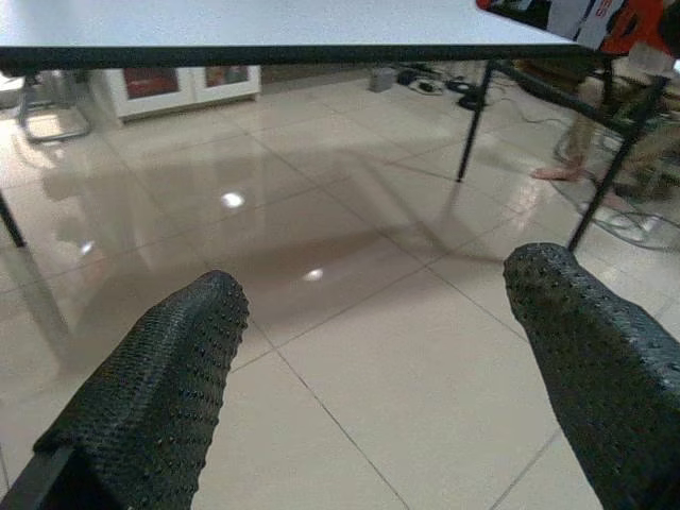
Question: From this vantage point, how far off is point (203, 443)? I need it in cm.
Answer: 7.6 centimetres.

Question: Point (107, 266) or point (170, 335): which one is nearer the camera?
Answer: Point (170, 335).

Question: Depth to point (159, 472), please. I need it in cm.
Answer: 6.1 centimetres.

